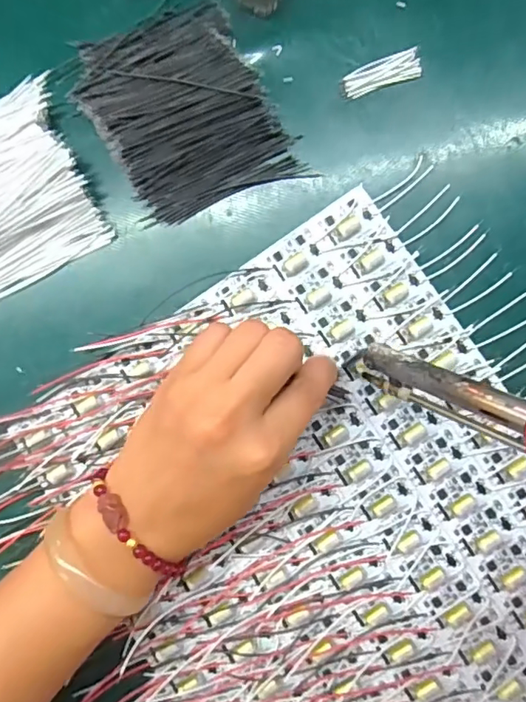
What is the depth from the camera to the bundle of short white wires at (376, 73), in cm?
29.5
